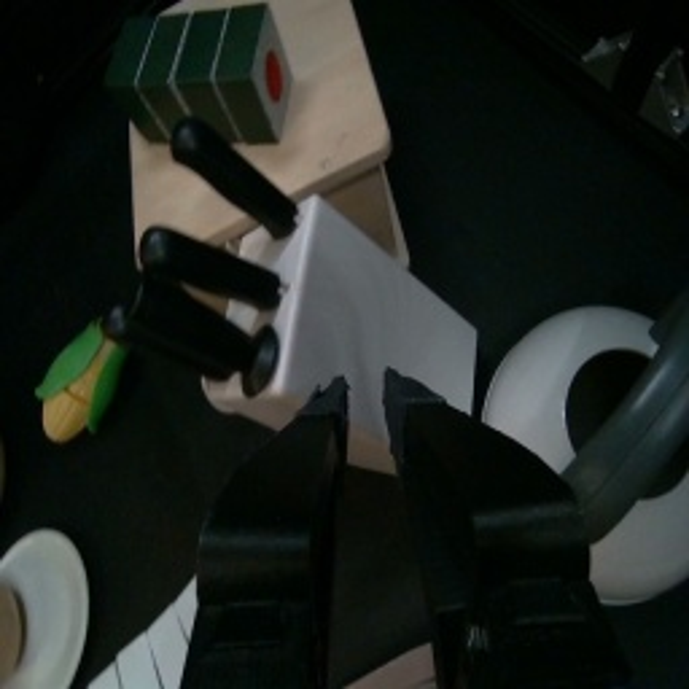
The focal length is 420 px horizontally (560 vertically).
### Find the white knife block. Give the pixel, then the depth in cm.
(337, 318), 18.9 cm

### For this image, determine the depth of pixel (666, 232). [cm] Just the number.
26.9

